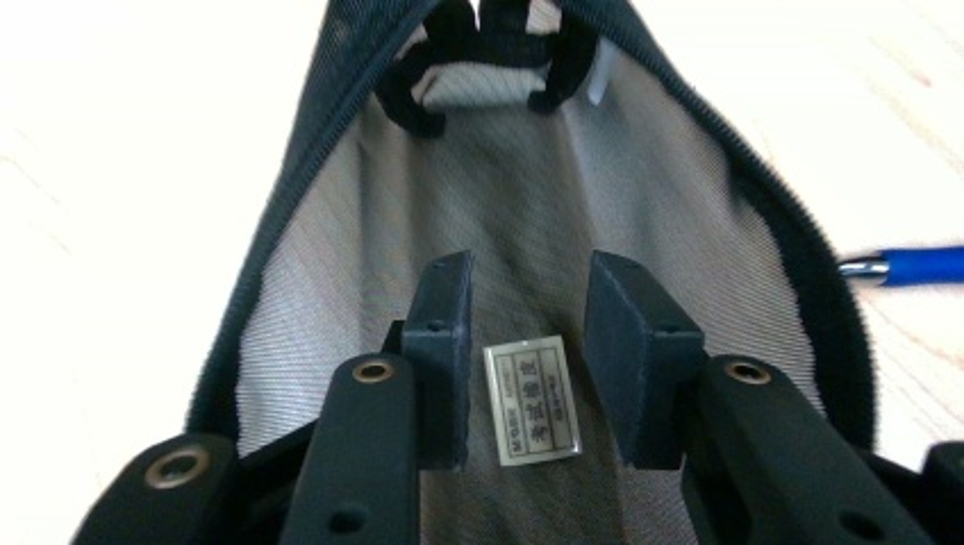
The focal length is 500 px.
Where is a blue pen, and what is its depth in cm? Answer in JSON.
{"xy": [903, 264], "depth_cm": 14.5}
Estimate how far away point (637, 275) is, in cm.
9.1
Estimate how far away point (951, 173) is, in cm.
16.2
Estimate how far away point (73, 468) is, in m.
0.145
